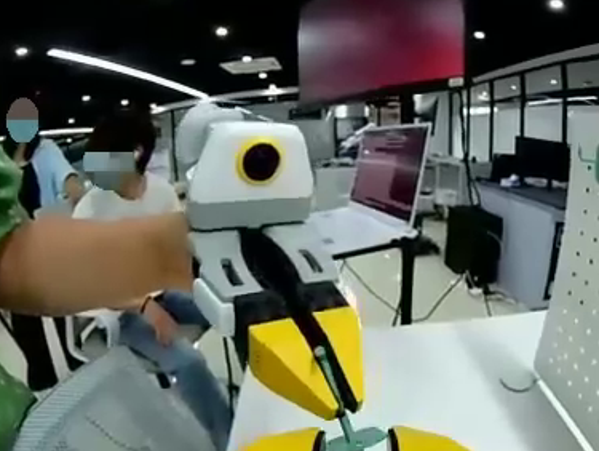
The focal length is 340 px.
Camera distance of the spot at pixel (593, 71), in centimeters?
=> 252.9 cm.
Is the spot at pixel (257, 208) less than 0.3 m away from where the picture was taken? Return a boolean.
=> True
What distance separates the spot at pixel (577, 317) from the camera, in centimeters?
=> 28.3 cm.
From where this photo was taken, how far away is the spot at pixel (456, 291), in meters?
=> 2.287 m.
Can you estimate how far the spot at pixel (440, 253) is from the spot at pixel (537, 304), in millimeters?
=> 1325 mm.
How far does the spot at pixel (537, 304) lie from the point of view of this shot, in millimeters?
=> 1796 mm.
